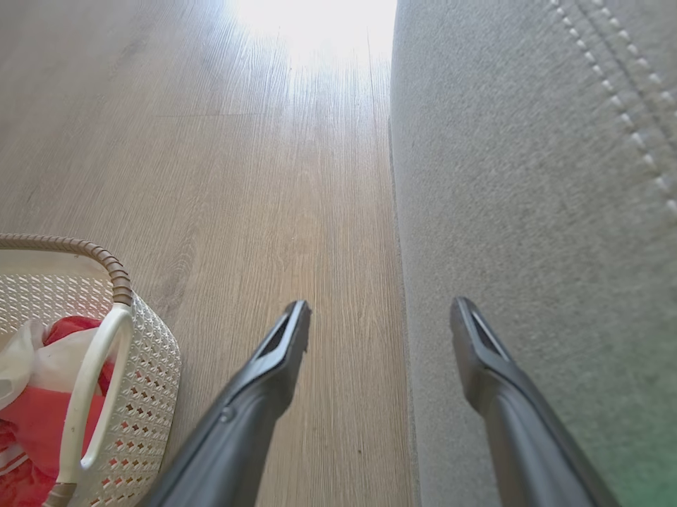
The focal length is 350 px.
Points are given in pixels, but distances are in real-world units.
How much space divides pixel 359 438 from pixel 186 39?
805mm

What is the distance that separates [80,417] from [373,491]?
0.810ft

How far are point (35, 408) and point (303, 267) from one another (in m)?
0.273

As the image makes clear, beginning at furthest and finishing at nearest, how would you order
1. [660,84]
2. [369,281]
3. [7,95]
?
1. [7,95]
2. [369,281]
3. [660,84]

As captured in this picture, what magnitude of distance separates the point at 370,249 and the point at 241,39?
56.1cm

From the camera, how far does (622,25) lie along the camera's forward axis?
86mm

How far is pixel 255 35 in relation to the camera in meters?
0.727

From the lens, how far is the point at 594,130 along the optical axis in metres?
0.086

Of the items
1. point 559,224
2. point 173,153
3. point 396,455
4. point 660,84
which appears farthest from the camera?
point 173,153

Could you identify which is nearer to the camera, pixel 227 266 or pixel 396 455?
pixel 396 455

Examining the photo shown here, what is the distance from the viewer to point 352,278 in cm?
43.4

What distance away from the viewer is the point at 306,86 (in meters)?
0.630

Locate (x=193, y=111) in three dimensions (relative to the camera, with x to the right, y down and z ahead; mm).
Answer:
(-243, -240, 615)

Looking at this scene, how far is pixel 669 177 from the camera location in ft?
0.220

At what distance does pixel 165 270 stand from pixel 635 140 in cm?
48.2

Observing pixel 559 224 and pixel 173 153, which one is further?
pixel 173 153

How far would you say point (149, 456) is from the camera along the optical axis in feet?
1.027

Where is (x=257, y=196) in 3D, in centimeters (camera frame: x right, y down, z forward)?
(-11.3, -8.1, 51.0)

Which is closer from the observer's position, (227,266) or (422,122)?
(422,122)

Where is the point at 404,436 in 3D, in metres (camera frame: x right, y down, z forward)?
(0.066, 0.184, 0.343)

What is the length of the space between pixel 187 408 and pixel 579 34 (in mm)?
423

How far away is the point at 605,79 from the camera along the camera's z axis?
3.37 inches

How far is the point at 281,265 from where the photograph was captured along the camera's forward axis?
45.0cm
